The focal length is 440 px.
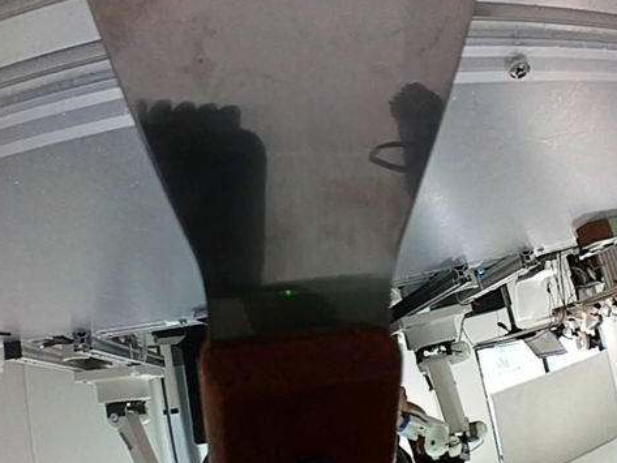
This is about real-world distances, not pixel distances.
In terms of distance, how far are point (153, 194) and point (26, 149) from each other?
0.081m

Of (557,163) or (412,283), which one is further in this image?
(412,283)

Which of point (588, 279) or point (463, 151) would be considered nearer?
point (463, 151)

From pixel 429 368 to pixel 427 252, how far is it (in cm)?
47.3

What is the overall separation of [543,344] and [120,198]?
2594 millimetres

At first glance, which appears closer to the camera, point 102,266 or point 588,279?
point 102,266

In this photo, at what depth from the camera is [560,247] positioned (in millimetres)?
648

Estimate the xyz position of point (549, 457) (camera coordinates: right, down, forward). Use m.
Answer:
(2.792, 2.603, 4.169)

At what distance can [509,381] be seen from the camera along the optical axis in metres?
4.535

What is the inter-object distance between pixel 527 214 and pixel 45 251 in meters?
0.443

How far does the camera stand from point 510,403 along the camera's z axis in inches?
175.00

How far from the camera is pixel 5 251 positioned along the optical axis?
25.5 centimetres

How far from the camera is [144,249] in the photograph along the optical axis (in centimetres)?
30.6

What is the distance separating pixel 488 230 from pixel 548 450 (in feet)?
17.058

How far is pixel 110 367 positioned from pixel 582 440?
5.471m

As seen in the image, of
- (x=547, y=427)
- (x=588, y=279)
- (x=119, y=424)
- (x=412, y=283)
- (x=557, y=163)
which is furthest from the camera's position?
(x=547, y=427)

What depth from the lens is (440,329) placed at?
851 millimetres

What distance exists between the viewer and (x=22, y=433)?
1.222 metres

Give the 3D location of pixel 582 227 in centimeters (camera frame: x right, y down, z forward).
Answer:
(38.6, -0.5, 54.7)

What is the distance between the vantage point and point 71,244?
27.1cm

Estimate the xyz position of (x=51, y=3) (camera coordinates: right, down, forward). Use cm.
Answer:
(-7.8, -6.9, 10.7)

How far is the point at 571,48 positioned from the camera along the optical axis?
168mm

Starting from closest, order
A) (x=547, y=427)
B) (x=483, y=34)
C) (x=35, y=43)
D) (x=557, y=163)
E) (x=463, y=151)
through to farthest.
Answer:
(x=35, y=43)
(x=483, y=34)
(x=463, y=151)
(x=557, y=163)
(x=547, y=427)
